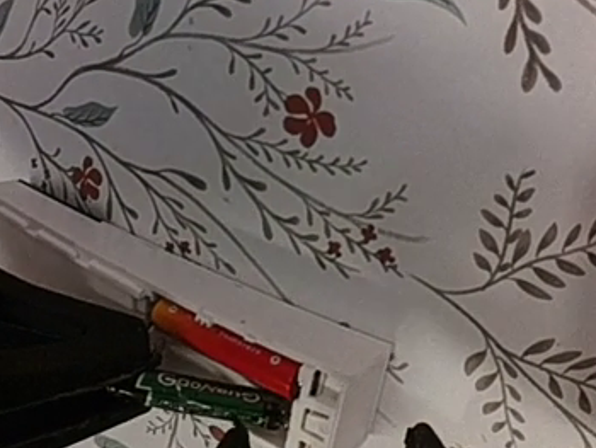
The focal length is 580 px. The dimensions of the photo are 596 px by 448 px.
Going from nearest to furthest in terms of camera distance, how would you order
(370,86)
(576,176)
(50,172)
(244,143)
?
(576,176) < (370,86) < (244,143) < (50,172)

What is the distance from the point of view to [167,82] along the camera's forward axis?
0.159 metres

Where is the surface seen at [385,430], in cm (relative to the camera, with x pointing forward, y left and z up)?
(13.9, -2.1, -5.2)

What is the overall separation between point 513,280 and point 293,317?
0.053 m

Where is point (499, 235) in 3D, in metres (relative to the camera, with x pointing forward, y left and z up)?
(0.117, -0.042, -0.003)

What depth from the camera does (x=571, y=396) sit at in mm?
113

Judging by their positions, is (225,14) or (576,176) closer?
(576,176)

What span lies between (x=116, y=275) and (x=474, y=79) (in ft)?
0.332

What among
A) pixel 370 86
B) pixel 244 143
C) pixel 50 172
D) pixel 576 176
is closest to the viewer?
pixel 576 176

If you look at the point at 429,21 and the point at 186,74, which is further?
the point at 186,74

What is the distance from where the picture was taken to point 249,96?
0.145 m

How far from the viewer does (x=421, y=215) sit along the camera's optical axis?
0.125 m

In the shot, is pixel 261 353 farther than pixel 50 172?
No

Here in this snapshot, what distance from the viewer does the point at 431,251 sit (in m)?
0.125

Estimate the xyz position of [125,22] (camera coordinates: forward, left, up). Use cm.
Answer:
(16.5, 5.4, 6.1)

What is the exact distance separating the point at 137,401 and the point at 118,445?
0.081 m

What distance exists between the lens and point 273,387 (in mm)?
126

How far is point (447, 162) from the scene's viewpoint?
120 mm

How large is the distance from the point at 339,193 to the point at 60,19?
123mm

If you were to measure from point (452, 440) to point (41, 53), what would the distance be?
0.599ft

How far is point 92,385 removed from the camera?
125 millimetres

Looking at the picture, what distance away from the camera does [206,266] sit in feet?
0.528

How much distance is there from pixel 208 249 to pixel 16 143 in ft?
0.342
